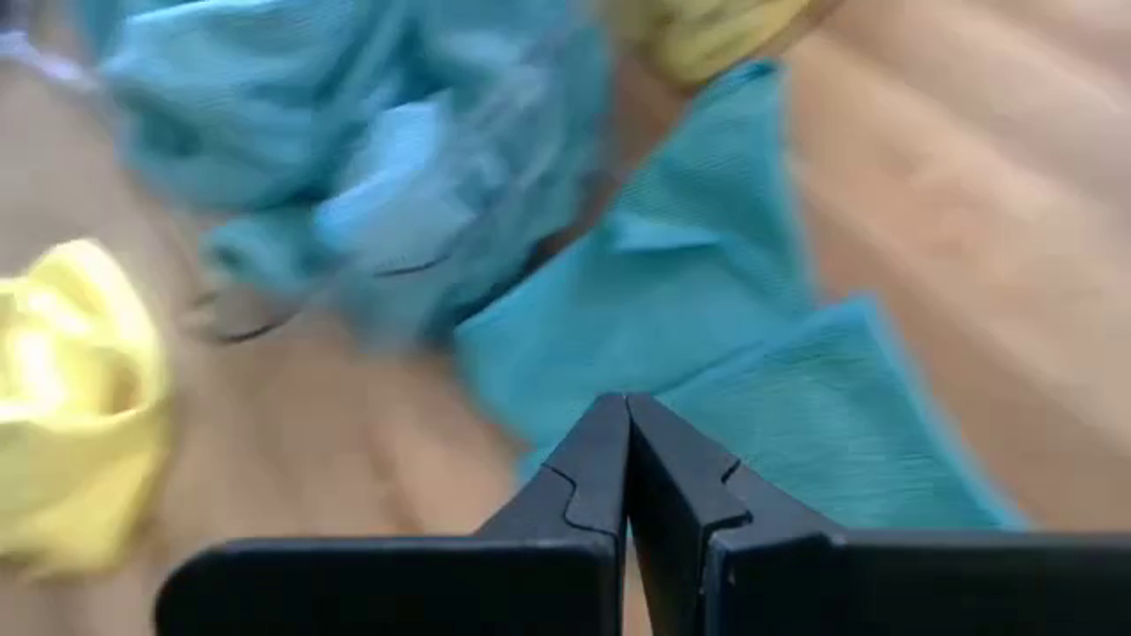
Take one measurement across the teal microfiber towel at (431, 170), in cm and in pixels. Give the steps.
Actual size ≈ 17.8 cm
Edges: (136, 170), (591, 170)
Size in the image = 591 - 136 = 455 px
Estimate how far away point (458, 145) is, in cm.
19.5
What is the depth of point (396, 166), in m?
0.182
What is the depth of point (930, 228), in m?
0.215
